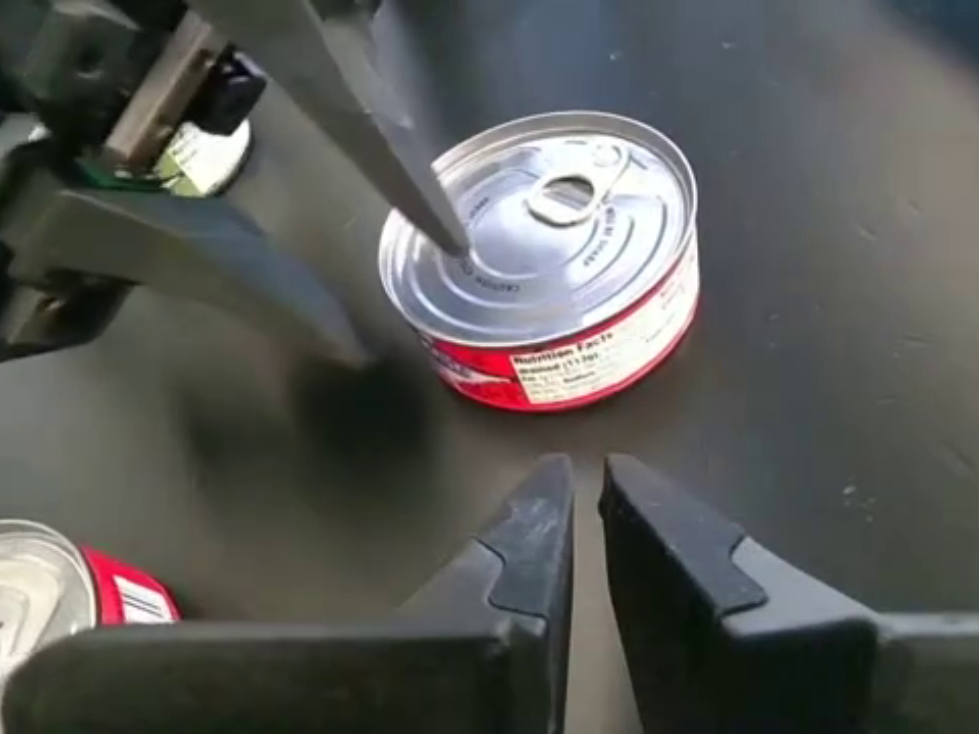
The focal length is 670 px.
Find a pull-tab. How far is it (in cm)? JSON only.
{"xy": [565, 196], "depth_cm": 16.8}
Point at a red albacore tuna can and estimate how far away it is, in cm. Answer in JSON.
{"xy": [547, 317], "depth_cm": 15.1}
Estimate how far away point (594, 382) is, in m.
0.164
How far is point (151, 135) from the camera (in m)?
0.161
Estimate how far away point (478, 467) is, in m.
0.175
